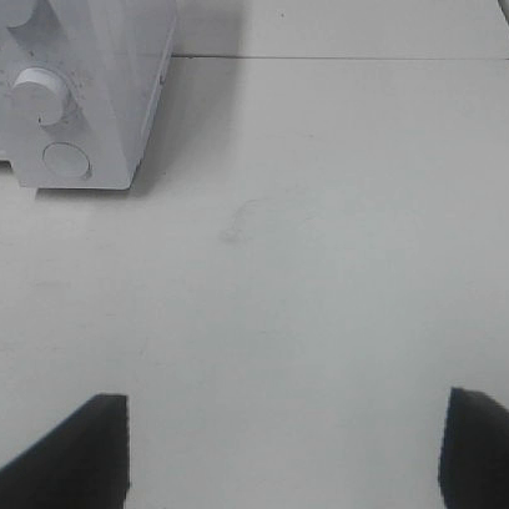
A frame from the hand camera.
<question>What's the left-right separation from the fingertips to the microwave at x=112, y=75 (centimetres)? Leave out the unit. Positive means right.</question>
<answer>-12.1</answer>
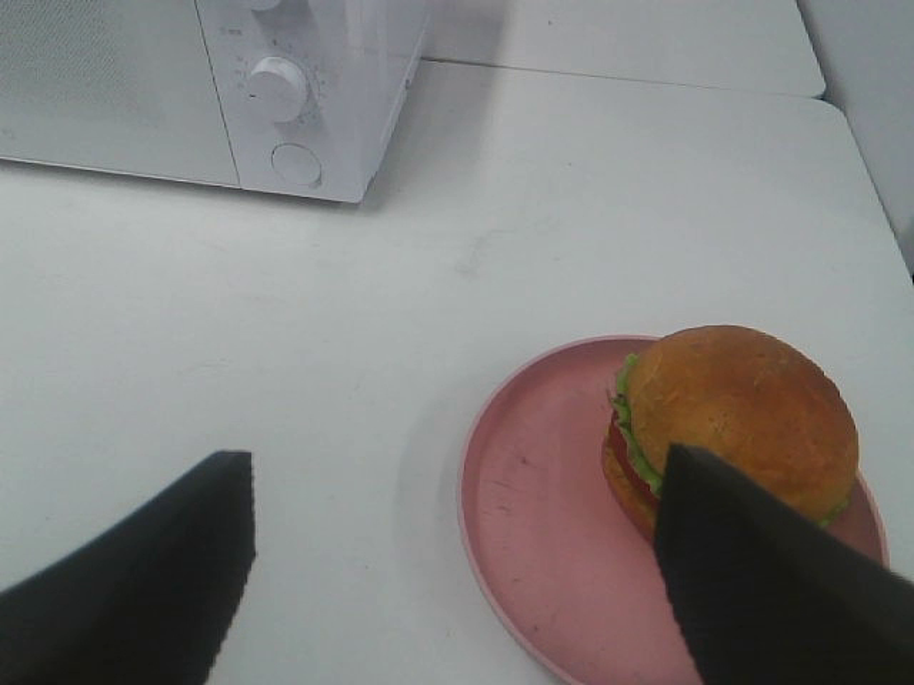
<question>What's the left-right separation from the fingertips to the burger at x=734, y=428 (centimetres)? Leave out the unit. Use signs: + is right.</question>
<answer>12.5</answer>
